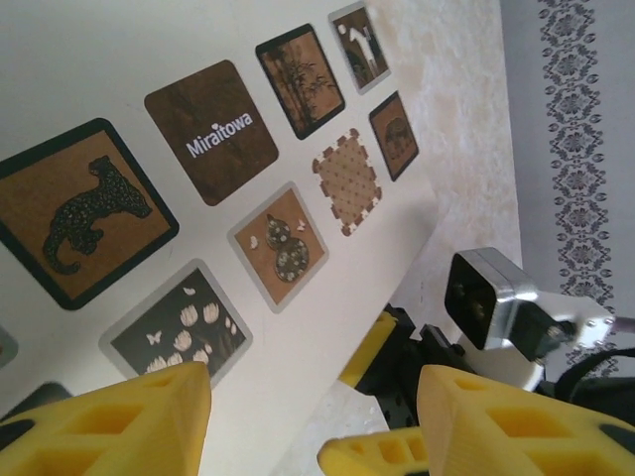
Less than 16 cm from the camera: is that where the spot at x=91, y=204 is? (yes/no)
Yes.

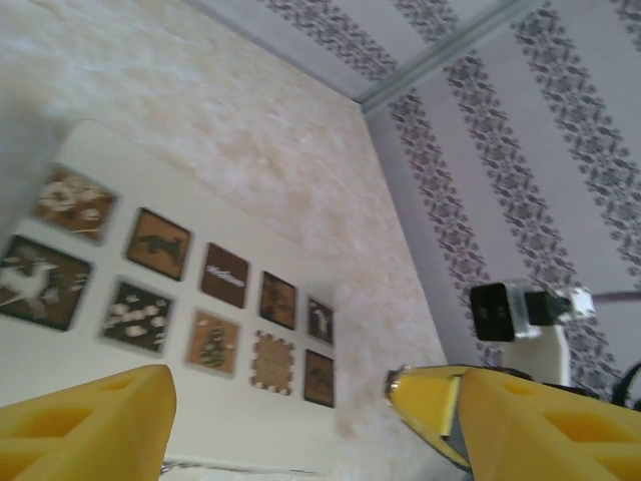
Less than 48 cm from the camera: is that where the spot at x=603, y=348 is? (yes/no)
No.

